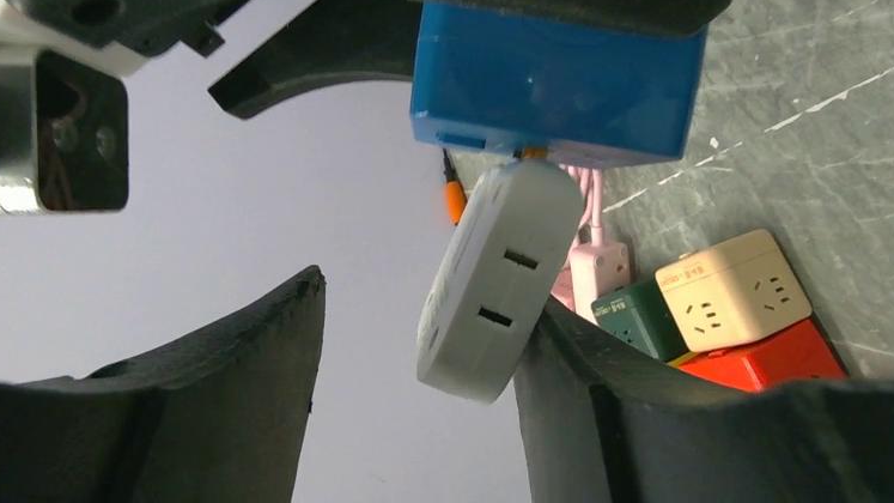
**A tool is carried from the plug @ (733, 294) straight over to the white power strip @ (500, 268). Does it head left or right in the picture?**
left

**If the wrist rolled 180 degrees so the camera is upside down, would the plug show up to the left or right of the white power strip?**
left

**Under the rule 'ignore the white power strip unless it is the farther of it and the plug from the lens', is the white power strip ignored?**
yes

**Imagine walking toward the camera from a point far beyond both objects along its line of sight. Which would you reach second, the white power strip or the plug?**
the white power strip

